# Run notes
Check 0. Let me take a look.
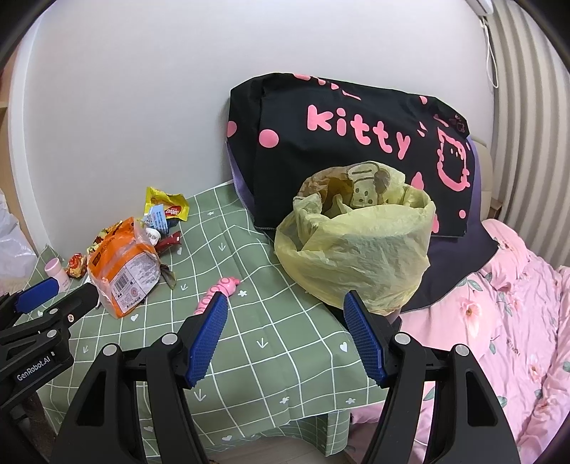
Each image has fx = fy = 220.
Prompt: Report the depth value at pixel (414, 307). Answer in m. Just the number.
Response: 0.433

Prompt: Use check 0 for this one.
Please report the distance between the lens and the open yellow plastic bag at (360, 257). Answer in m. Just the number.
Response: 0.231

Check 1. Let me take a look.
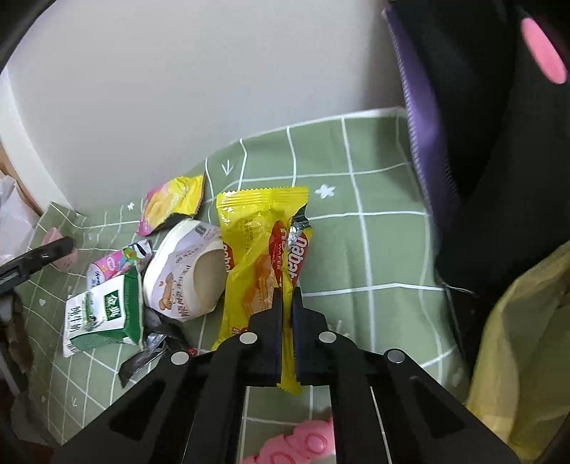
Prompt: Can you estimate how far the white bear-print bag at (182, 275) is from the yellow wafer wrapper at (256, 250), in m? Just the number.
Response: 0.064

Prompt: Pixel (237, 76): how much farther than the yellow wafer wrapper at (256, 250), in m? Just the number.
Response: 0.021

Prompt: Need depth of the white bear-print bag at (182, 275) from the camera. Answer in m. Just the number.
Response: 0.148

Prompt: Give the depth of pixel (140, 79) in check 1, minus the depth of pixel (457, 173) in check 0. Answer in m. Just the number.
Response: -0.468

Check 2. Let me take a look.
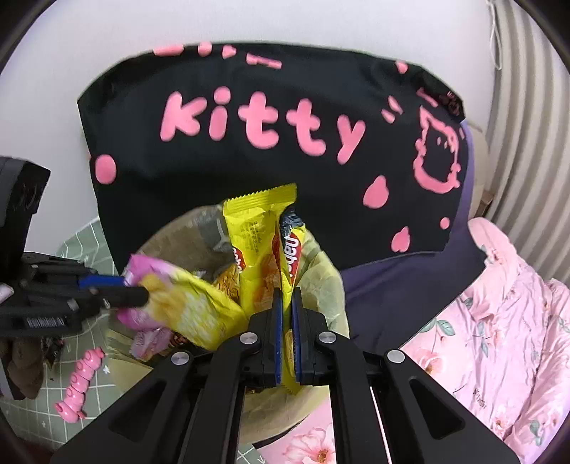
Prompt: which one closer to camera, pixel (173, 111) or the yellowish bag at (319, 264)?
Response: yellowish bag at (319, 264)

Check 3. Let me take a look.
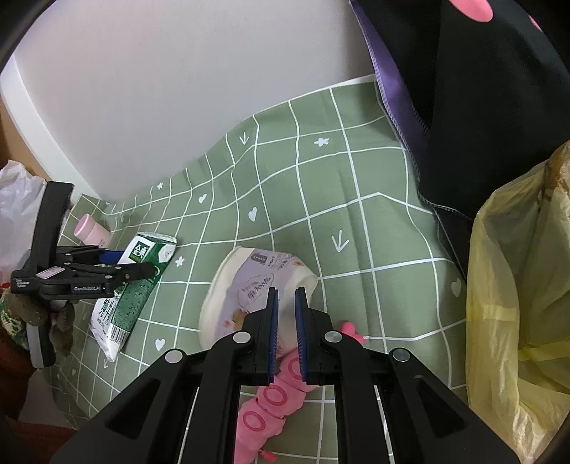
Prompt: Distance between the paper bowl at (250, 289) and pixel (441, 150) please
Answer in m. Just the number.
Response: 0.179

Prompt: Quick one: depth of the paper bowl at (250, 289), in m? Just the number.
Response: 0.168

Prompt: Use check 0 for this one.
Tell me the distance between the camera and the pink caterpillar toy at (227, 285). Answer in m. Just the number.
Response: 0.314

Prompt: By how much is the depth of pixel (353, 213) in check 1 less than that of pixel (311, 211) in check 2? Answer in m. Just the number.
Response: 0.176

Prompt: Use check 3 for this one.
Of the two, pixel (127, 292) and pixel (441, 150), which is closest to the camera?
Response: pixel (441, 150)

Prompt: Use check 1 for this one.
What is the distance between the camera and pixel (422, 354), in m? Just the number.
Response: 0.095

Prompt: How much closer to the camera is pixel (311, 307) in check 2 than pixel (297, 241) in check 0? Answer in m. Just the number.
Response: 0.181

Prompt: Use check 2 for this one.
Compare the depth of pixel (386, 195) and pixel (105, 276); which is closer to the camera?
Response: pixel (105, 276)

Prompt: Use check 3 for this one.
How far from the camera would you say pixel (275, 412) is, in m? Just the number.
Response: 0.111

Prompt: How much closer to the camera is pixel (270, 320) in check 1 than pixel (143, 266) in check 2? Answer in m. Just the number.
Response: 0.052

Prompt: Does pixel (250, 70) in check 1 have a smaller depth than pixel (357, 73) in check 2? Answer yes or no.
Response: yes

